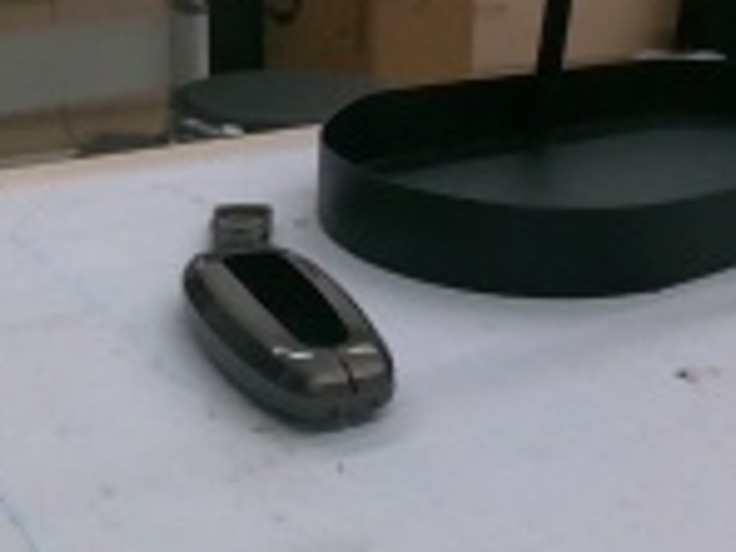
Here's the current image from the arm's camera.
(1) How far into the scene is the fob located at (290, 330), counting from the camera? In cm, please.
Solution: Approximately 27.7 centimeters.
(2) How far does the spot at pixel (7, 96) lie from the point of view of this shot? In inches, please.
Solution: Maybe 75.7 inches.
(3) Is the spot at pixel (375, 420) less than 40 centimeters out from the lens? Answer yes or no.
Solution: Yes
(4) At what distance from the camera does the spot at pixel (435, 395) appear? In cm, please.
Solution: The depth is 27.9 centimeters.
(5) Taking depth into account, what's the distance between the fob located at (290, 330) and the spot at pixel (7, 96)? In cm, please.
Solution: 179.2 centimeters or so.
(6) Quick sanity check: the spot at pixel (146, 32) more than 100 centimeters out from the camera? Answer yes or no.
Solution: Yes
